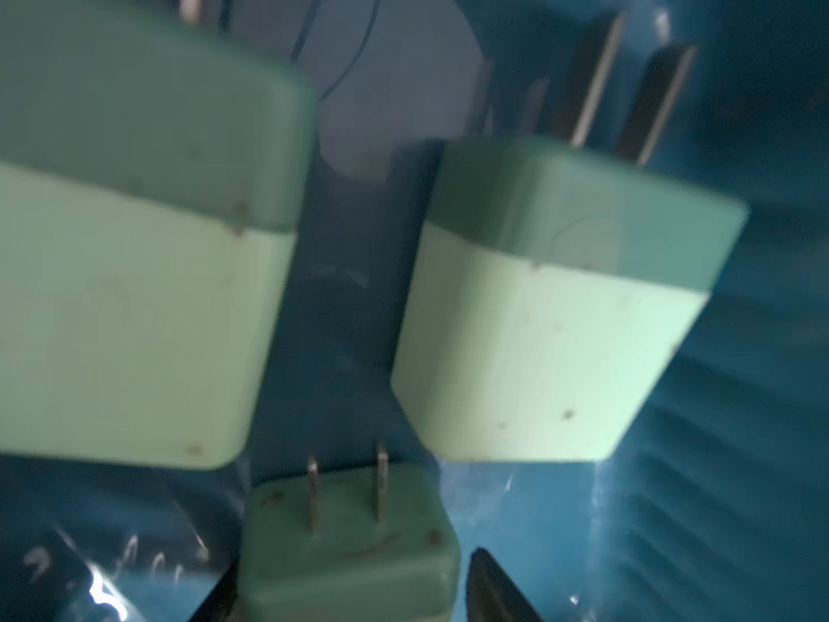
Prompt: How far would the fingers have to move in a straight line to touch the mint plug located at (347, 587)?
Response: 0.027m in a straight line.

